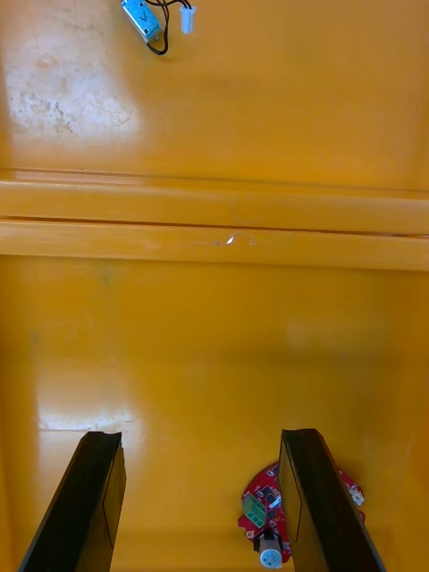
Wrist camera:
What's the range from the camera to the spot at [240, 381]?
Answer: 9.6 in.
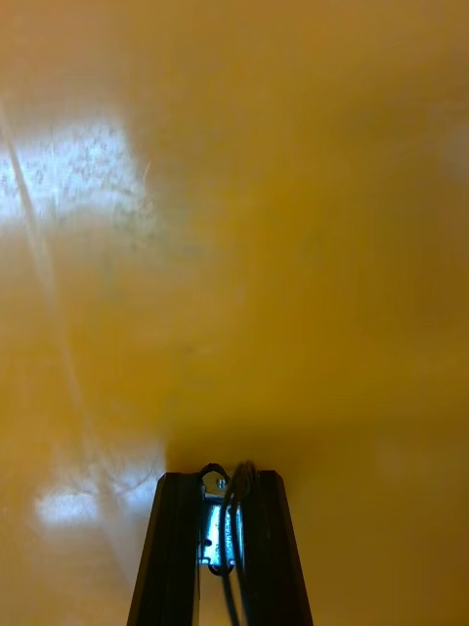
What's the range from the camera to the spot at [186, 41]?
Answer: 3.0 in.
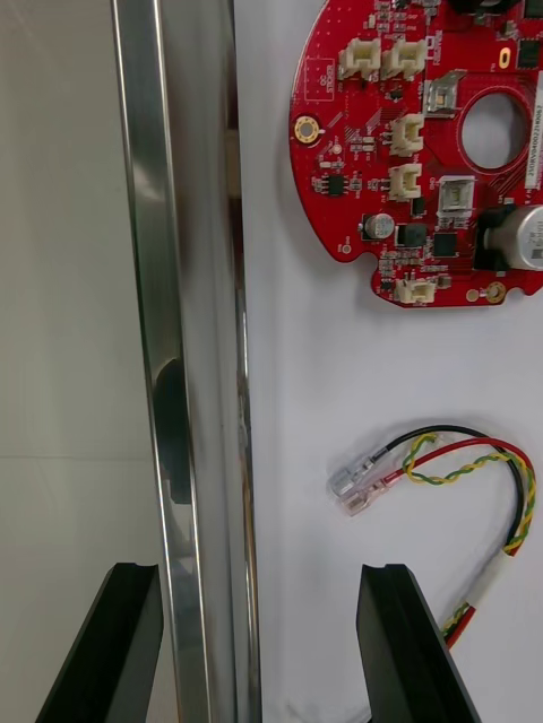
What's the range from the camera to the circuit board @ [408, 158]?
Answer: 4.5 in.
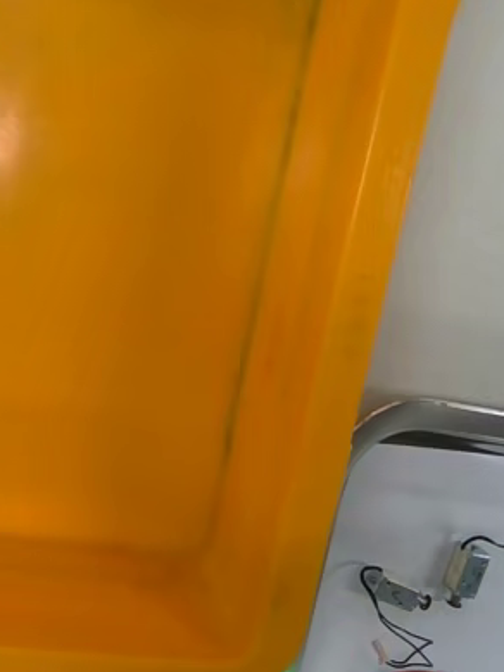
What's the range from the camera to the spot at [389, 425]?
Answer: 9.8 in.
